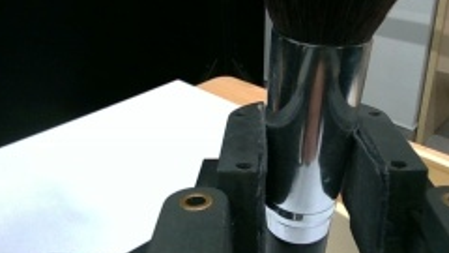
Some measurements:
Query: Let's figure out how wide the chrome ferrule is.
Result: The chrome ferrule: about 1.9 centimetres.
